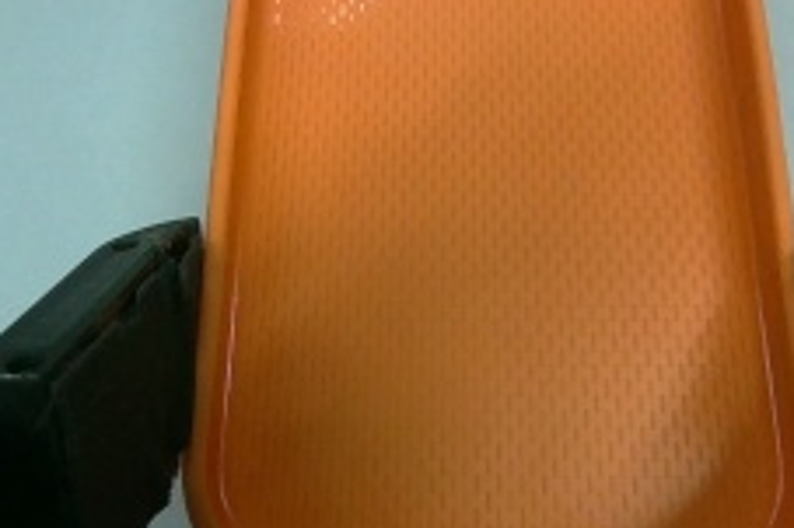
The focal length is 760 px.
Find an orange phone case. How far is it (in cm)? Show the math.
Position in the image: (498, 222)
Edges: (211, 211), (792, 211)
Size in the image = 792 - 211 = 581 px
Real size: about 6.9 cm
Distance from the camera = focal length * real size / size in the image = 760 * 6.9 / 581 = 9.0 cm
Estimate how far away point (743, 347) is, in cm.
9.2
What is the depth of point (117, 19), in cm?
17.6
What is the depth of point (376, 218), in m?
0.096
